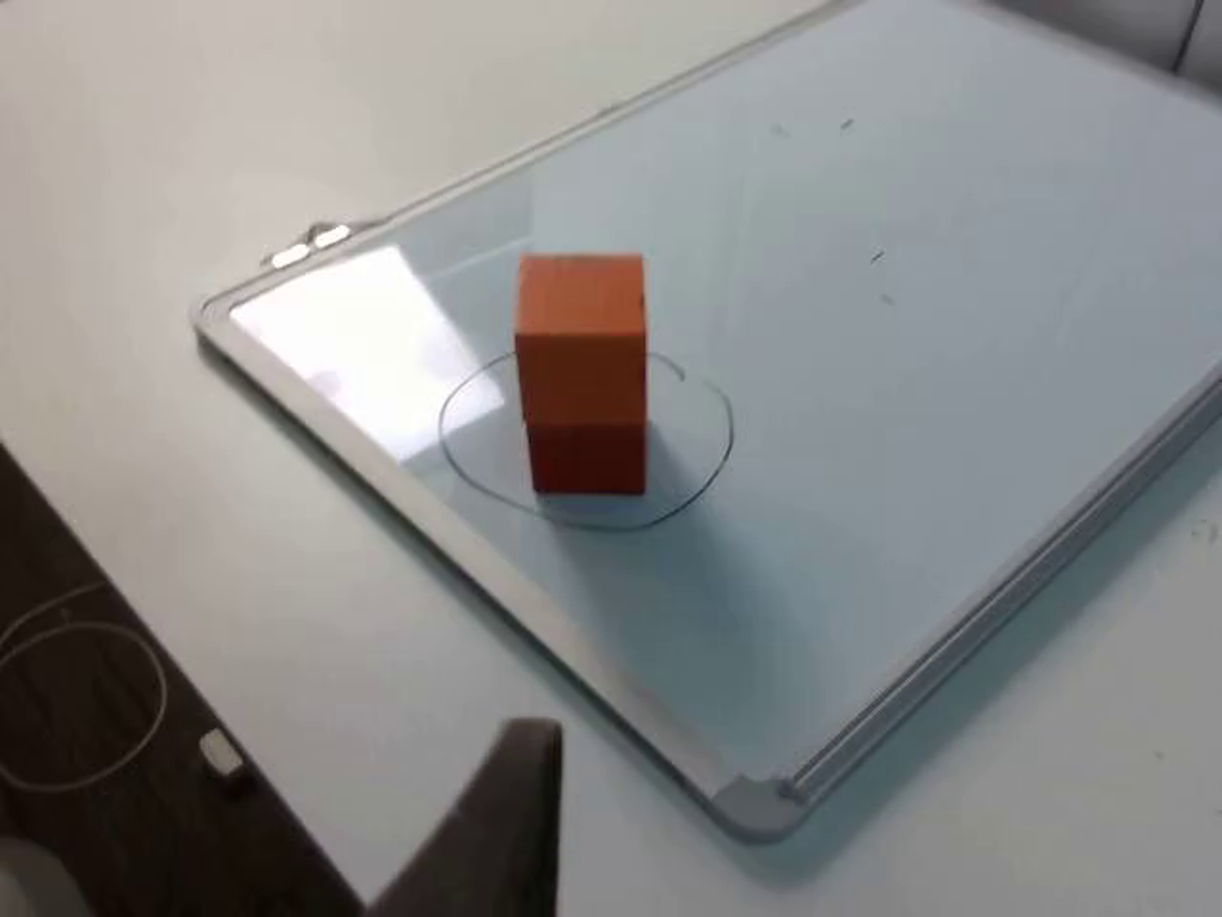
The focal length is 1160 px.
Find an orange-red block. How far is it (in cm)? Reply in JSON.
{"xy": [579, 339], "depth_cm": 43.7}
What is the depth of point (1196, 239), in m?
0.64
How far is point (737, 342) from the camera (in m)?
0.58
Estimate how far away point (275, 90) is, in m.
0.76
